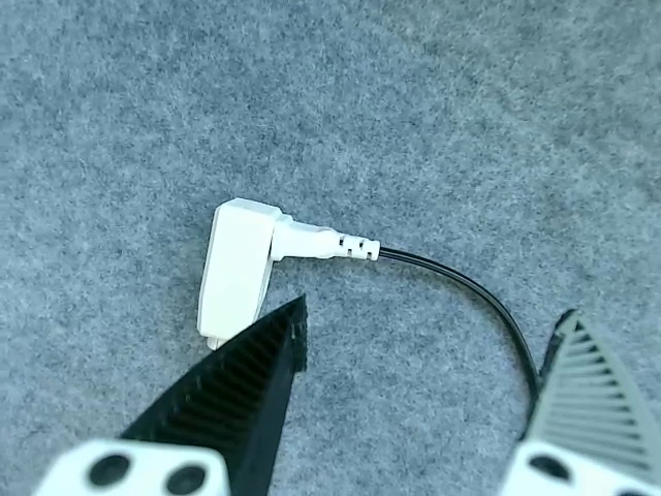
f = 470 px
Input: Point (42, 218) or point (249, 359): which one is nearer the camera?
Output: Point (249, 359)
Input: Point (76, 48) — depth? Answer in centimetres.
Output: Approx. 17.9 centimetres
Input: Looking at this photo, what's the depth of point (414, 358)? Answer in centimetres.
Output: Approx. 18.3 centimetres
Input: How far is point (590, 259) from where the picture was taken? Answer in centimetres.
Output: Approx. 16.9 centimetres
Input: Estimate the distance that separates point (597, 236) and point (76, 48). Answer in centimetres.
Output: Approx. 20.6 centimetres
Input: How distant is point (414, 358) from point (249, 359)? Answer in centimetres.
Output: Approx. 9.4 centimetres
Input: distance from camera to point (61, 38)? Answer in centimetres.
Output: Approx. 17.9 centimetres
